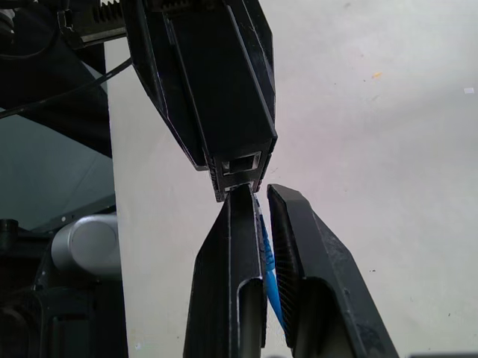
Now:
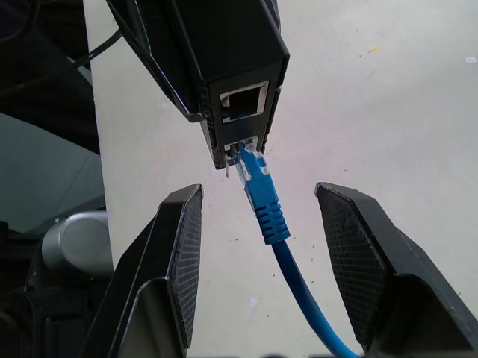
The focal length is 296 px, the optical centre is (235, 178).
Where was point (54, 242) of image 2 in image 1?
[63, 244]
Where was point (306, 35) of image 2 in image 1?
[313, 58]
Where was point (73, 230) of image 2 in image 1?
[82, 232]
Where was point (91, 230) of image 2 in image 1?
[100, 234]
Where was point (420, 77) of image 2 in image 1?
[420, 104]
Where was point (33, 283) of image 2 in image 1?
[42, 282]
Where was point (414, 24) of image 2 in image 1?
[417, 53]
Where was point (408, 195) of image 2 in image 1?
[404, 217]
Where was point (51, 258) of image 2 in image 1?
[60, 259]
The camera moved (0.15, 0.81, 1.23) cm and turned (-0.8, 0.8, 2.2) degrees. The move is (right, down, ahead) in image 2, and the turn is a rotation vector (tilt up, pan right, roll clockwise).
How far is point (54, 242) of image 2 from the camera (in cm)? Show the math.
In image 1: (63, 244)
Lens distortion: small
Without the rotation = (63, 244) rotated by (0.8, -0.8, -2.2) degrees = (61, 247)
Disparity in x = 61 - 54 = 7 px, too small to triangulate
Depth ≈ 36.5 cm
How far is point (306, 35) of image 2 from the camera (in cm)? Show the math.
In image 1: (313, 58)
Lens distortion: small
Without the rotation = (313, 58) rotated by (0.8, -0.8, -2.2) degrees = (304, 51)
Disparity in y = 51 - 35 = 16 px
Pixels from centre = 51 - 178 = -127 px
Depth = (focal length * move down - pixels from centre * move ahead) / disparity = (296 * 0.81 - (-127) * 1.23) / 16 = (239.76 - (-156.21)) / 16 = 395.97 / 16 = 24.7 cm
